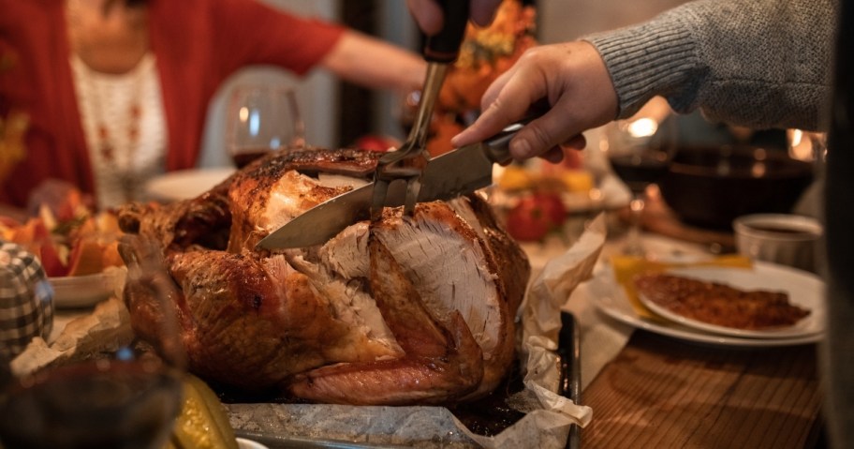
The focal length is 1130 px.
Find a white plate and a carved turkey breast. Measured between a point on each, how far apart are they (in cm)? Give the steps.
White plate: pixel (734, 276), depth ≈ 130.1 cm
Carved turkey breast: pixel (335, 290), depth ≈ 99.4 cm
Gap across the image ≈ 43.5 cm
Depth gap = 130.1 - 99.4 = 30.7 cm
Distance = √(gap across the image² + depth gap²) = √(43.5² + 30.7²) = 53.2 cm
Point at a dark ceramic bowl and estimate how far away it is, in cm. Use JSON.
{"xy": [731, 184], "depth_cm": 147.9}
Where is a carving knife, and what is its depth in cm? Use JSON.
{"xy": [433, 187], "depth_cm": 100.6}
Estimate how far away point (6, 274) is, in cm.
81.6
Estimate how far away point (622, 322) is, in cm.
120.6
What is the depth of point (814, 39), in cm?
106.4
